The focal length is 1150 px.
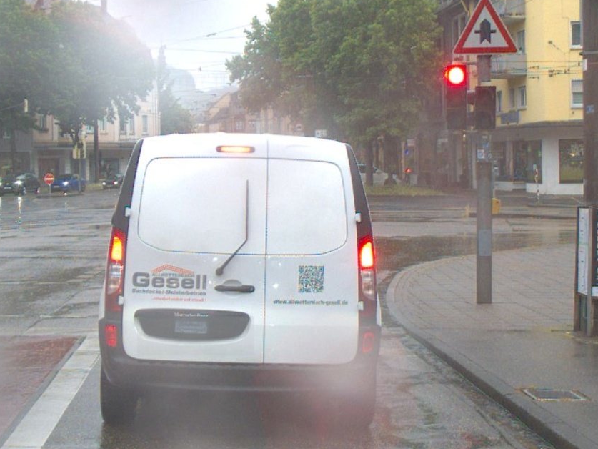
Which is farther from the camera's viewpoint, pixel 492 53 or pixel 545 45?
pixel 492 53

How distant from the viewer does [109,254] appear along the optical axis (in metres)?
6.83

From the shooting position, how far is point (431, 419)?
6829 millimetres

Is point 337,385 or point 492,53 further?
point 492,53

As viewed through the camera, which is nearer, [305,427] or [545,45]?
[305,427]

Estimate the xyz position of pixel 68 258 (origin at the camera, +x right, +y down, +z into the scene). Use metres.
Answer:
(-1.36, 0.19, 6.79)

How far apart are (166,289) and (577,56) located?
648 centimetres

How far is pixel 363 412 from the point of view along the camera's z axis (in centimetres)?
680

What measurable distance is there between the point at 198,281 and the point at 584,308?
21.7 feet

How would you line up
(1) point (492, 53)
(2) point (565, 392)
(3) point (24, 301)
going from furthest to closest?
(1) point (492, 53) → (2) point (565, 392) → (3) point (24, 301)

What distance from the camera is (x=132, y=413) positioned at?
670cm

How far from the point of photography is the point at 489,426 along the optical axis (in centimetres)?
689

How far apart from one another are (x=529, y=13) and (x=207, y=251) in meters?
6.24

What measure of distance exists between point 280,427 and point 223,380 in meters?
0.42

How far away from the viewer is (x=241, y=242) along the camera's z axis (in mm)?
6820

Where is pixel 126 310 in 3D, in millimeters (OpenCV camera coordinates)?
(-1027, 488, 6860)

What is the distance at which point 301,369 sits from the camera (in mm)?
6808

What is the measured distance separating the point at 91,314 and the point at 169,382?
1.98ft

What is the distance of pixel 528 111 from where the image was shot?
1190 centimetres

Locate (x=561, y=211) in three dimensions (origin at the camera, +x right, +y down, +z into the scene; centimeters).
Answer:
(266, -13, 1187)

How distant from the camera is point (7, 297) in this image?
673 cm

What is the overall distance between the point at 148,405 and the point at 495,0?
31.1 feet

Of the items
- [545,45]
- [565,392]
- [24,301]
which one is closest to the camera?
[24,301]
